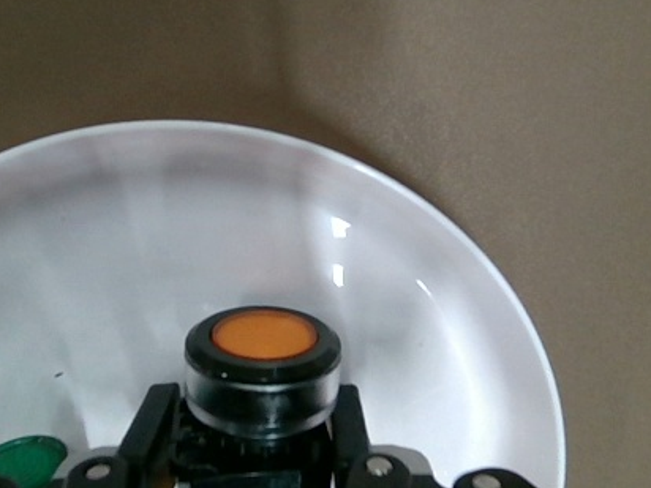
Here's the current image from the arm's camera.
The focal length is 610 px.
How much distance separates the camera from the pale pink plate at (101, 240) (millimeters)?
141 mm
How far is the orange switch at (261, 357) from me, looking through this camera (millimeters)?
122 mm
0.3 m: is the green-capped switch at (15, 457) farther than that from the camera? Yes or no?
no
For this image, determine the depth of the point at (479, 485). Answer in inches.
4.4 in
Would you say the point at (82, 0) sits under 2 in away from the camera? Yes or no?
no
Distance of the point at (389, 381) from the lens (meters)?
0.159 m
